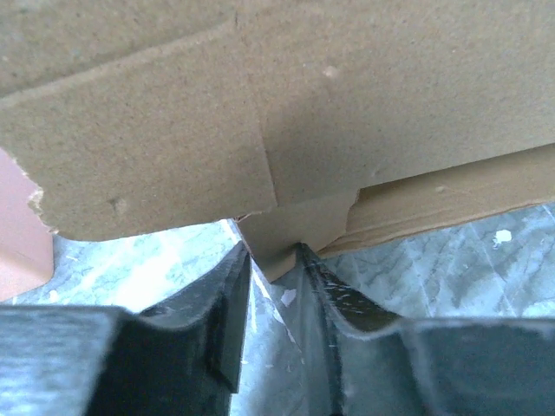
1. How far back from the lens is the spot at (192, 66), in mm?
The camera is 59 mm from the spot at (192, 66).
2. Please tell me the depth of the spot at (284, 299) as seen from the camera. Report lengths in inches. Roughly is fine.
I'd estimate 7 in.
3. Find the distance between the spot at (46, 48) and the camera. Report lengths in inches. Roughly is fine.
The depth is 2 in.
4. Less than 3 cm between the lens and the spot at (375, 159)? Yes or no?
No.
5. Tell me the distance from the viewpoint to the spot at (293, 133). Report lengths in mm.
Roughly 75 mm from the viewpoint.
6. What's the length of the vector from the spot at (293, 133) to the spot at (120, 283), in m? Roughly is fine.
Close to 0.15 m.
